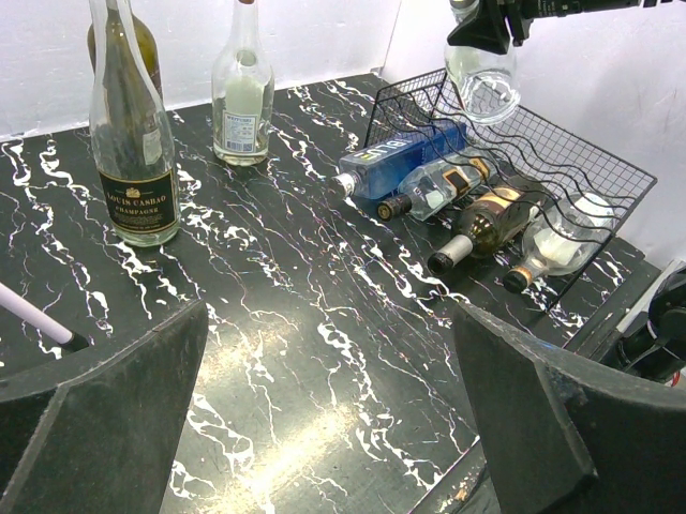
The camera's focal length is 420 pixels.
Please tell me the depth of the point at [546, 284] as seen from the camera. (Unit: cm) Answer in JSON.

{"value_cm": 61.8}

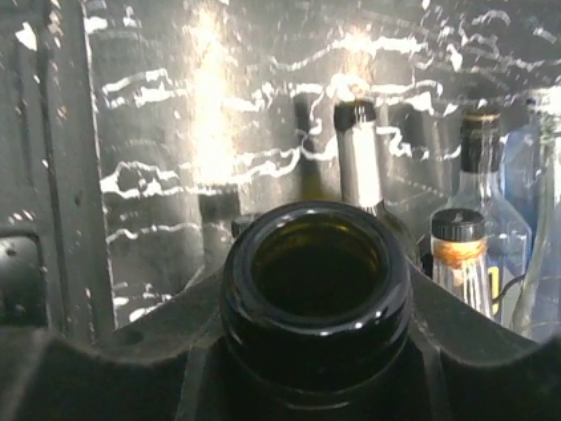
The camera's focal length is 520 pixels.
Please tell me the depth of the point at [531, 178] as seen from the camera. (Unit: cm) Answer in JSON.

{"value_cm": 40.7}

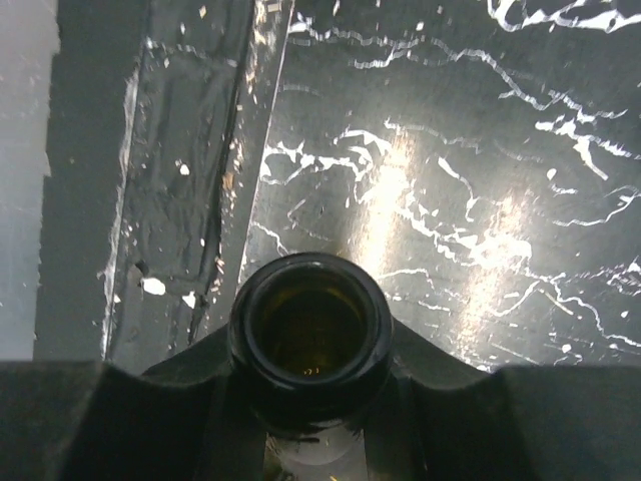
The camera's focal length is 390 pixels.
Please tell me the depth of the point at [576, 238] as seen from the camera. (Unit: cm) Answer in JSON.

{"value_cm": 28.0}

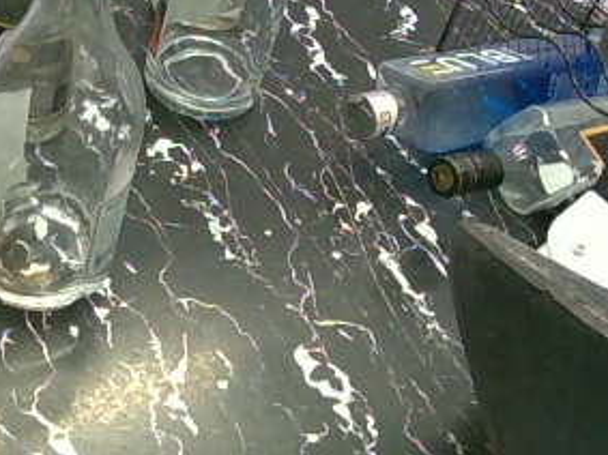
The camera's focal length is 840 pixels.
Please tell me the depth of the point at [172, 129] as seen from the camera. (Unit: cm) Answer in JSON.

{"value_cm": 62.2}

